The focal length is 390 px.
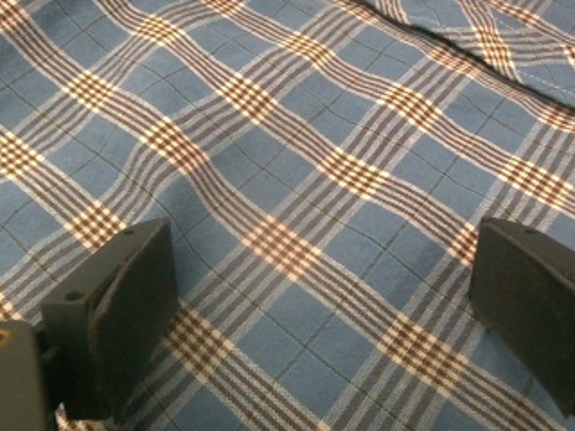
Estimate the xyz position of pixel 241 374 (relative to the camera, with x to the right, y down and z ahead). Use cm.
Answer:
(-1.3, 4.5, 10.9)

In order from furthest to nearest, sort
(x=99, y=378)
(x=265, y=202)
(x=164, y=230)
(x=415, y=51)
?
(x=415, y=51) > (x=265, y=202) > (x=164, y=230) > (x=99, y=378)

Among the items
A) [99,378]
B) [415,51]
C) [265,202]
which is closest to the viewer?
[99,378]

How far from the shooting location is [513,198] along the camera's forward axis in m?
0.133

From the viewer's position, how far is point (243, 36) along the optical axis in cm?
17.2

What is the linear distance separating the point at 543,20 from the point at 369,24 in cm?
8.2

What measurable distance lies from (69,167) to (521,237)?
0.445ft

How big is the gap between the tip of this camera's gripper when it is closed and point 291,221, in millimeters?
14

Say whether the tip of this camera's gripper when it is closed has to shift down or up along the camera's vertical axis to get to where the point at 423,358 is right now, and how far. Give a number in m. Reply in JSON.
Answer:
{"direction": "down", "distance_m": 0.034}

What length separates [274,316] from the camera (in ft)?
0.335

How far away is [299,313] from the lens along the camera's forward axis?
0.337ft

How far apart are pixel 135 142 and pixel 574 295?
13.6cm

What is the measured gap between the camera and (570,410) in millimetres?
70

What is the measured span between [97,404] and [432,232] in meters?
0.098

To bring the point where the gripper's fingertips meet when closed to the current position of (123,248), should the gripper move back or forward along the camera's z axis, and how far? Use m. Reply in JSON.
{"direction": "back", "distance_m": 0.031}

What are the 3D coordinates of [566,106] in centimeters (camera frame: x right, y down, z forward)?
(11.8, -4.6, 16.4)

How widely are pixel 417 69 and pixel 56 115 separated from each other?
0.494 feet

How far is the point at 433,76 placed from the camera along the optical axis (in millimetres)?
168

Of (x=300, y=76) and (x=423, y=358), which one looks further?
(x=300, y=76)

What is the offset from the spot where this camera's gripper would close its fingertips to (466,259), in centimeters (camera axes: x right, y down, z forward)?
(4.4, 0.6, 0.3)

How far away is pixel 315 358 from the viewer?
9.7 centimetres

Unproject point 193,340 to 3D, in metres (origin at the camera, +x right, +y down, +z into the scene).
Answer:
(-0.024, 0.032, 0.099)

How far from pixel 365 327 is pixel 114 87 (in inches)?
5.20

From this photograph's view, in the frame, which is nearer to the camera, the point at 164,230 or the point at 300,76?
the point at 164,230

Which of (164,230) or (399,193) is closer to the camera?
(164,230)

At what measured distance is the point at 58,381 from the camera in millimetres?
64

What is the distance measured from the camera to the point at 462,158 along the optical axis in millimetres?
144
